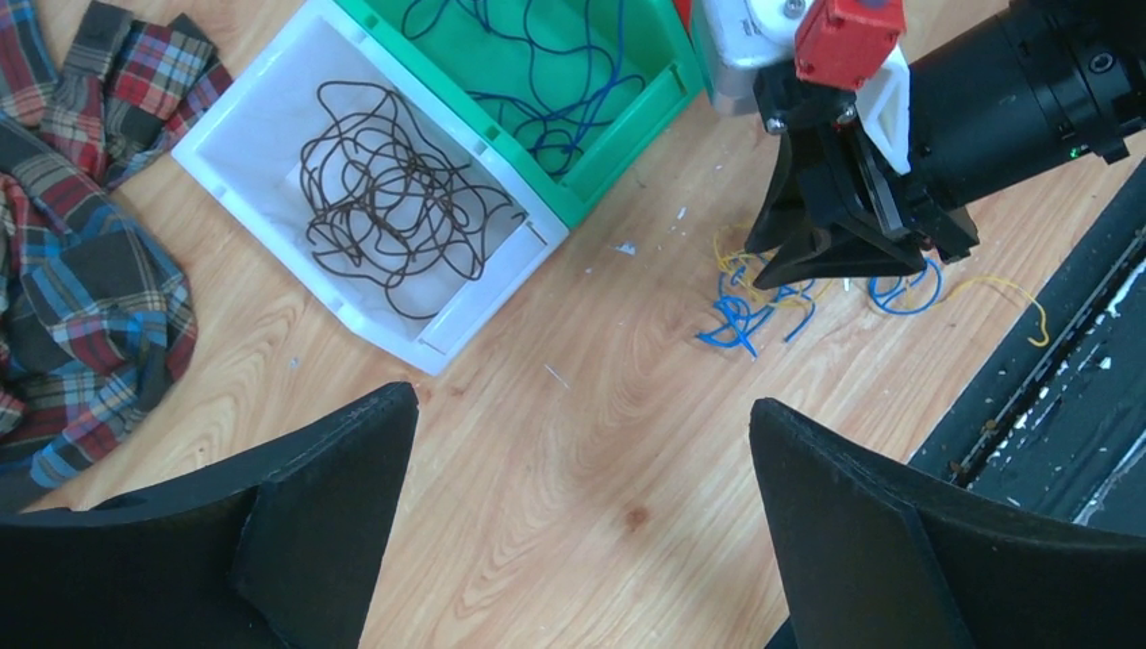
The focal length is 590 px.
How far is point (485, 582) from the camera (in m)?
0.38
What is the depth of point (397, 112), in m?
0.37
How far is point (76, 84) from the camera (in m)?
0.38
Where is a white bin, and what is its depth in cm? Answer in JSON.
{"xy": [241, 148], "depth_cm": 33.1}
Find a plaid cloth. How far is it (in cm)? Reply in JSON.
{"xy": [97, 317], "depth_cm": 37.0}
